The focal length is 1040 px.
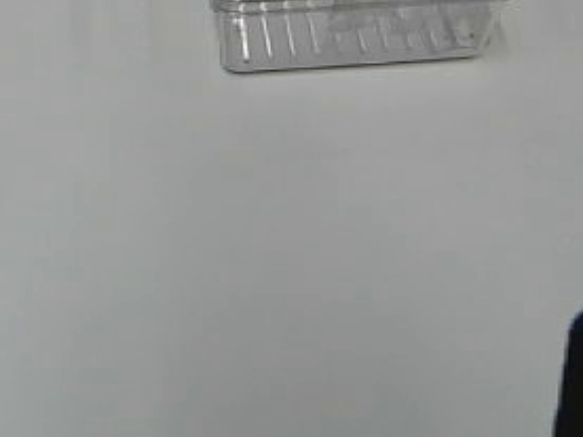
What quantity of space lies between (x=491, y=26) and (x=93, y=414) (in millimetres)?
244

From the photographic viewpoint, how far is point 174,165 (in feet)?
1.455

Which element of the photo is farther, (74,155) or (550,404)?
(74,155)

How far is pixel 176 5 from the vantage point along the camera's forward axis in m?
0.499

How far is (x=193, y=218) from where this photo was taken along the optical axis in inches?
16.87

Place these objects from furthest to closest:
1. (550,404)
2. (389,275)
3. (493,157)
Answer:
1. (493,157)
2. (389,275)
3. (550,404)

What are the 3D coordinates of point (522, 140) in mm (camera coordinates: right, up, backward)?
(100, 34, -465)

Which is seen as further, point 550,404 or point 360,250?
point 360,250

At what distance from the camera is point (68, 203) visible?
0.428 m

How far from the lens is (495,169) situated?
45.4 cm

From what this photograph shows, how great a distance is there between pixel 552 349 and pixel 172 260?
0.481 ft

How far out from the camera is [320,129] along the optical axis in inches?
18.14

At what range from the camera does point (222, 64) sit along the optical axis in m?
0.477

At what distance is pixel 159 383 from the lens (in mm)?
385

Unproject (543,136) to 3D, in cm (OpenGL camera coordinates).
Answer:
(10.9, 3.6, -46.7)

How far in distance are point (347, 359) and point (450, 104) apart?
5.45 inches

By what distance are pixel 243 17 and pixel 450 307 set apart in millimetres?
151

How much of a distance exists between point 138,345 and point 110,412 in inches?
1.11

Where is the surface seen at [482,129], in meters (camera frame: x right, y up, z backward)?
(0.083, 0.039, -0.467)

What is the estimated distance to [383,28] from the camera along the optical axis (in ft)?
1.532

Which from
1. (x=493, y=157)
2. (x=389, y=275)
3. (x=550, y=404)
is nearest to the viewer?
(x=550, y=404)

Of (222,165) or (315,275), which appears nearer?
(315,275)

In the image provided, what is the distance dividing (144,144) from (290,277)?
9.0cm
